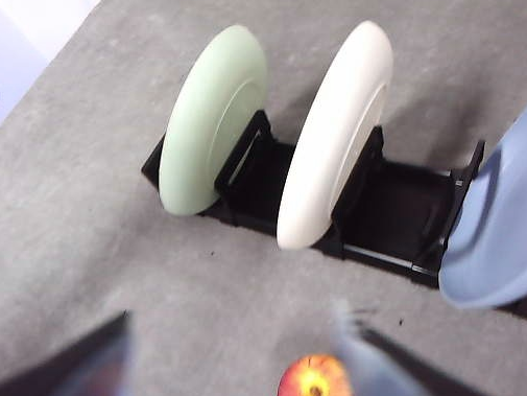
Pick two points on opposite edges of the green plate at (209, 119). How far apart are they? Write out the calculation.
Actual size ≈ 18.7 cm
Edges: (165, 210), (252, 34)
Apparent size = √((252 − 165)² + (210 − 34)²) = 196 px
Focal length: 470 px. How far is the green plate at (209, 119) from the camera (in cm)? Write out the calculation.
Distance = focal length × actual size ÷ apparent size = 470 × 18.7 ÷ 196 = 44.8 cm
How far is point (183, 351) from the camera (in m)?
0.488
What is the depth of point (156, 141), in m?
0.678
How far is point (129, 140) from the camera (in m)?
0.701
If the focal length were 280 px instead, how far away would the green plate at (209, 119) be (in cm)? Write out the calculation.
Distance = focal length × actual size ÷ apparent size = 280 × 18.7 ÷ 196 = 26.7 cm
